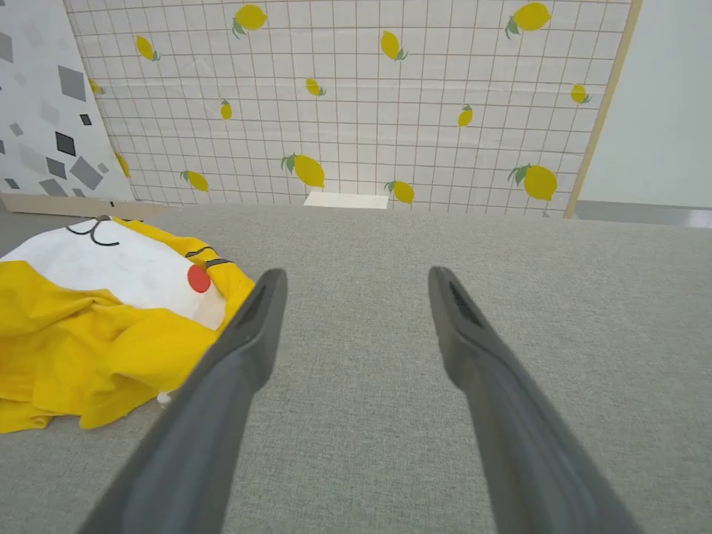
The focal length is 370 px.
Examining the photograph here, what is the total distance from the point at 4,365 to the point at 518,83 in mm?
925

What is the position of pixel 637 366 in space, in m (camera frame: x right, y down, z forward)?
(0.193, 0.068, 0.250)

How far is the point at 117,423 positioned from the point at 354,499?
15.7cm

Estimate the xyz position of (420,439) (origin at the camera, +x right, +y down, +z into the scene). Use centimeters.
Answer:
(3.8, 10.0, 21.4)

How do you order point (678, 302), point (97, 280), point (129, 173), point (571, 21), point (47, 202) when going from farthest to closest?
point (47, 202) → point (129, 173) → point (571, 21) → point (678, 302) → point (97, 280)

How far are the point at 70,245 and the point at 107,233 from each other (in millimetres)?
24

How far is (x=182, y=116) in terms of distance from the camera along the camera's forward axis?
0.903m

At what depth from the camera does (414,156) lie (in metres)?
0.893

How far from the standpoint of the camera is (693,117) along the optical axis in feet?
3.015

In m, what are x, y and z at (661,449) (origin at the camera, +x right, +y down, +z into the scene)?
(0.175, 0.104, 0.207)

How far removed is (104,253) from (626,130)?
121.0cm

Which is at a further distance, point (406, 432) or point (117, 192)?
point (117, 192)

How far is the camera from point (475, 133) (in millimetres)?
841

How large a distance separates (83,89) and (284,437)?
1110 mm

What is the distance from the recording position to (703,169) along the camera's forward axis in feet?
3.252

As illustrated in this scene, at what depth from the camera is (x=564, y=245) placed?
1.239 feet

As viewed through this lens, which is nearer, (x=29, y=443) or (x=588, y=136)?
(x=29, y=443)

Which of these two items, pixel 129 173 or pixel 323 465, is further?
pixel 129 173

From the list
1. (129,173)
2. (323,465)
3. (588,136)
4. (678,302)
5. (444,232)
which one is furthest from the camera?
(129,173)

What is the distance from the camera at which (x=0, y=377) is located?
238 millimetres

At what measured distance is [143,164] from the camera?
39.49 inches

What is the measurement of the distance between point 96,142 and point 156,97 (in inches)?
10.36

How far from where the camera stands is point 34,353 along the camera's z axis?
0.236m
